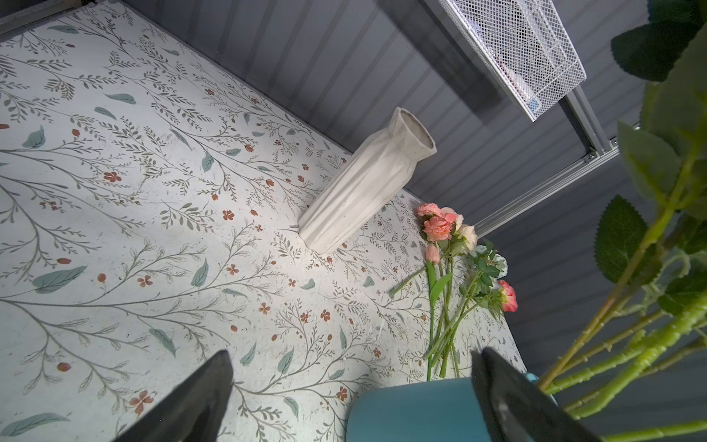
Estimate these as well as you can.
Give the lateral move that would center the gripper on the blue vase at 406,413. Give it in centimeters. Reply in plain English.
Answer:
My estimate is 5.5 centimeters right.
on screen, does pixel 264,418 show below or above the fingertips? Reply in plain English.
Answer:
In the image, pixel 264,418 is below the fingertips.
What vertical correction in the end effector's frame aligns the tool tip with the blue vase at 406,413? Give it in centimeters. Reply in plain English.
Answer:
The up/down move of the end effector in its own frame that lines it up with the blue vase at 406,413 is 18.7 centimeters down.
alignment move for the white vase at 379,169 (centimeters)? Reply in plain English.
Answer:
Needs 3.6 centimeters right and 0.2 centimeters up to point at the white vase at 379,169.
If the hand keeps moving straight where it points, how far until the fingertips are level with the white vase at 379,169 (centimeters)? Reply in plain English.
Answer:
Around 24.4 centimeters to go.
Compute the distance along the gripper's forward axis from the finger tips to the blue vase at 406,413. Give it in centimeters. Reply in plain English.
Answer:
Roughly 8.1 centimeters.
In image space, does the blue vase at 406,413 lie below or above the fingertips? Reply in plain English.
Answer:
In the photo, the blue vase at 406,413 is below the fingertips.
